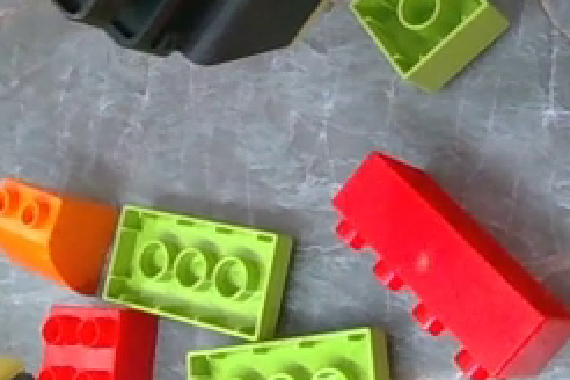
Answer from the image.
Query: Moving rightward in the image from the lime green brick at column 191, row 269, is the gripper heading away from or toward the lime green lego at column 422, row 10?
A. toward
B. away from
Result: A. toward
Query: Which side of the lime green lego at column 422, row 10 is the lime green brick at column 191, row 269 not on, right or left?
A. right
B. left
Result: A. right
